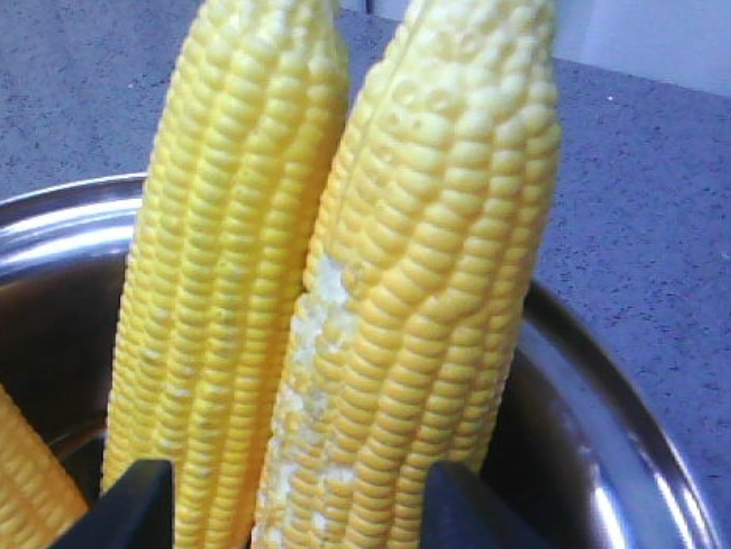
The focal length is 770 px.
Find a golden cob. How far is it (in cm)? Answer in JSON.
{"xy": [436, 199], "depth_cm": 13.9}
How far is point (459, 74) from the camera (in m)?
0.13
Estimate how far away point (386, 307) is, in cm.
15.1
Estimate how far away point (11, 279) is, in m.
0.22
